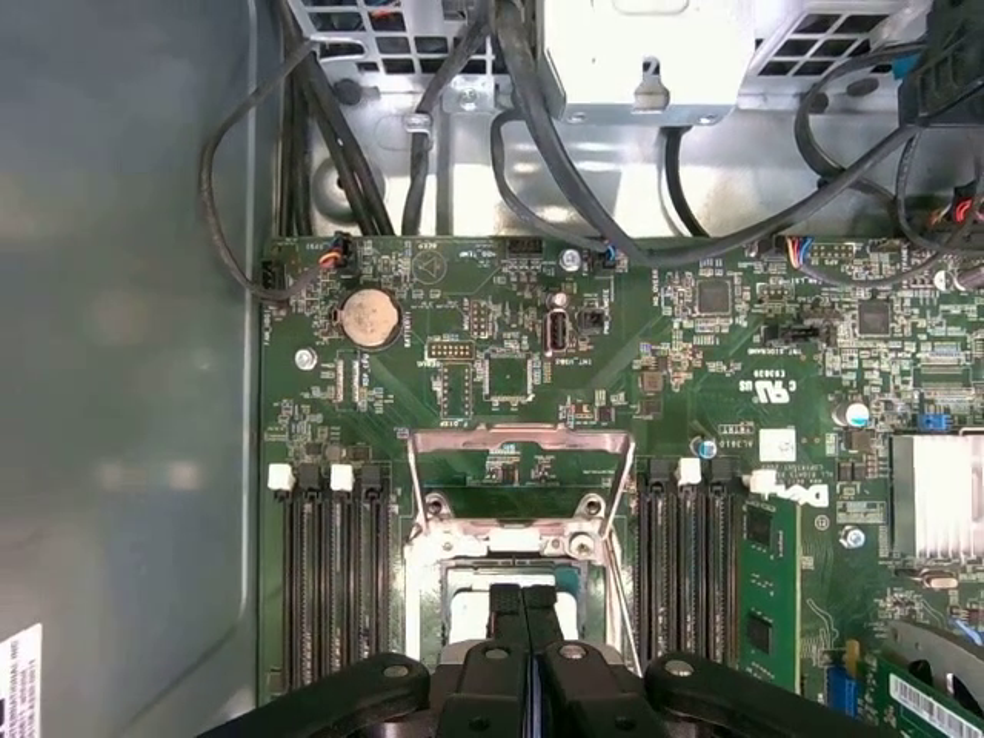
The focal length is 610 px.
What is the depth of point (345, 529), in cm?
21.2
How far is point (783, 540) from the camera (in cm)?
18.7
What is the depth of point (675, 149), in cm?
22.5
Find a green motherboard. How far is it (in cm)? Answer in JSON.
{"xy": [760, 385], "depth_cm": 21.7}
